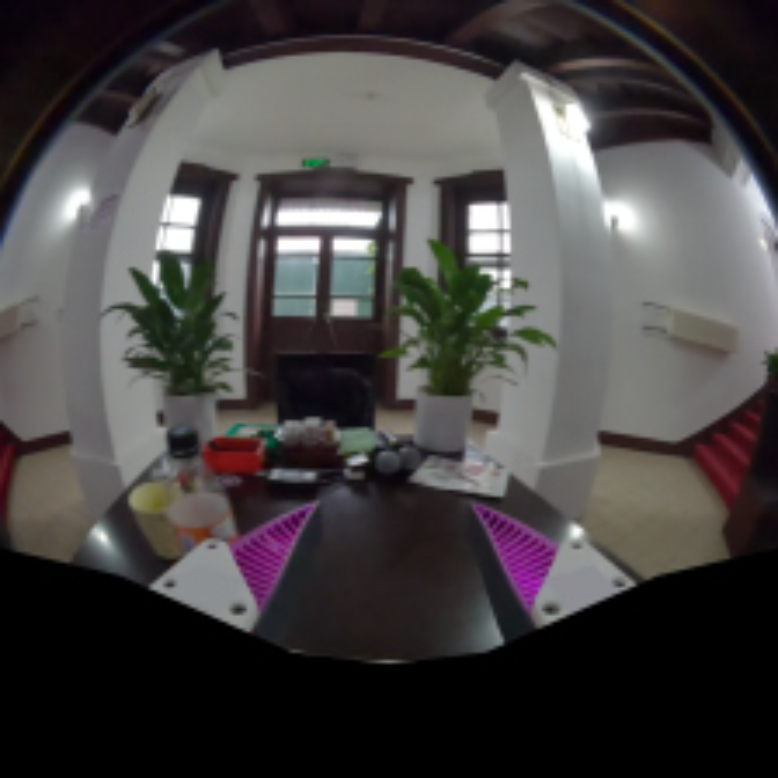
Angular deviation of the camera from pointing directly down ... 80 deg
